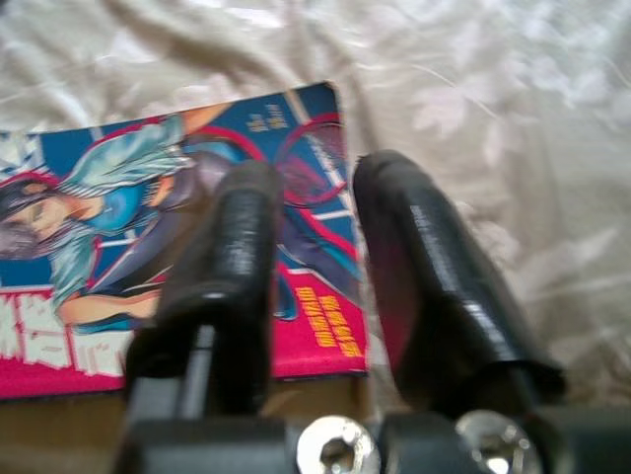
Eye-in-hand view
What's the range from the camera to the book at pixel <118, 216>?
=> 0.204 m
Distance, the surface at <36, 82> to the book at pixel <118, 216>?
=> 0.140 m
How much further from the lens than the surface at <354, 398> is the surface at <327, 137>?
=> 0.032 m
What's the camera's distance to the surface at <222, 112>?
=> 0.215 m
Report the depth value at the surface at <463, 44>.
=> 0.241 m
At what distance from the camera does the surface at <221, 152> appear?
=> 0.210 m
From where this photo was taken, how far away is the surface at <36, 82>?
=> 0.265 m
